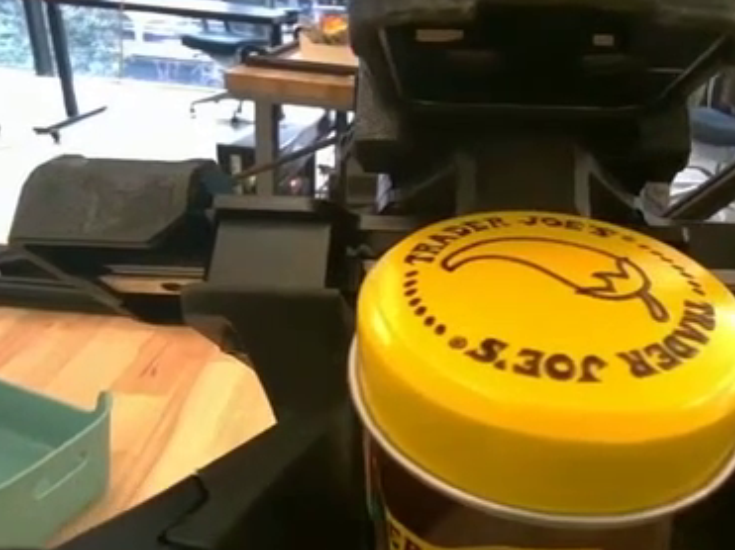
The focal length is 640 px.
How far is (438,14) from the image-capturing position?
79 mm

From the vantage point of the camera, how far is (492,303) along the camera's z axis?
73 millimetres

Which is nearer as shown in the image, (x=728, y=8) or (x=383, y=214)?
(x=728, y=8)

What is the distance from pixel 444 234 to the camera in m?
0.089

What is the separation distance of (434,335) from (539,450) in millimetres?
17

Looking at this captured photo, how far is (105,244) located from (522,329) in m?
0.078

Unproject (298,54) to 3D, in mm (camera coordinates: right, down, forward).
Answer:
(-191, -636, 1938)

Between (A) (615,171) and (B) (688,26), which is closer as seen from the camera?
(B) (688,26)

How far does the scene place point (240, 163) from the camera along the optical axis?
2483 millimetres

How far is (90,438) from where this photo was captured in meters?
0.377

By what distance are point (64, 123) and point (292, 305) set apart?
441.3 cm

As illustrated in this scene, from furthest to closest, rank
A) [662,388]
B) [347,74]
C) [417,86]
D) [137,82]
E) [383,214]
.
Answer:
[137,82] → [347,74] → [383,214] → [417,86] → [662,388]

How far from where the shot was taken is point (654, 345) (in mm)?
66

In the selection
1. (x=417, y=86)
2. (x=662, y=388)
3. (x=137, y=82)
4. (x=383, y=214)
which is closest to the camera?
(x=662, y=388)

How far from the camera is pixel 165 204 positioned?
0.119 metres

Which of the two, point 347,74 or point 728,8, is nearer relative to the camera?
point 728,8

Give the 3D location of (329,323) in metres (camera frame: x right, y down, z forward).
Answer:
(-0.006, 0.008, 0.111)

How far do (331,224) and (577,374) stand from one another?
0.069 metres

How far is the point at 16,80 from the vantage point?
4.746 meters

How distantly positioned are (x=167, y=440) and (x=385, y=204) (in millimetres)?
367

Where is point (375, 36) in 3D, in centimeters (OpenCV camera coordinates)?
(0.1, -3.2, 8.8)

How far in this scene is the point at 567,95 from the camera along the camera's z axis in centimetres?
10.5

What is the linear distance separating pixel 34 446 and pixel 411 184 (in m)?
0.395
